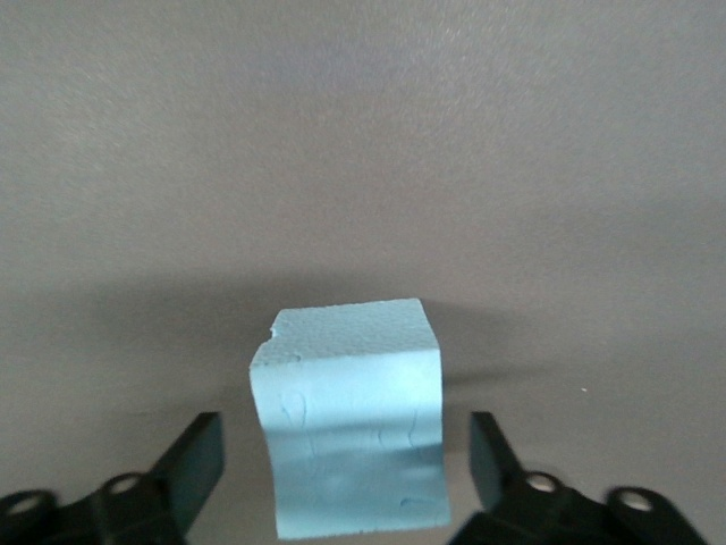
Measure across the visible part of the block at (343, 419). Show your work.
Physical size ≈ 5.3 cm
Opposite edges: (262, 426), (441, 411)
Size in pixels = sqrt((441 - 262)^2 + (426 - 411)^2) = 180 px
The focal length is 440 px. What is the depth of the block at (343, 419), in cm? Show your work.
Depth = focal length * physical size / size in pixels = 440 * 5.3 / 180 = 13.0 cm
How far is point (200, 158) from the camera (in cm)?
16.0
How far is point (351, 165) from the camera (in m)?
0.162
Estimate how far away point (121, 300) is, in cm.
17.1
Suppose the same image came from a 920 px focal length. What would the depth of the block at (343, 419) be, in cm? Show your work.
Depth = focal length * physical size / size in pixels = 920 * 5.3 / 180 = 27.1 cm
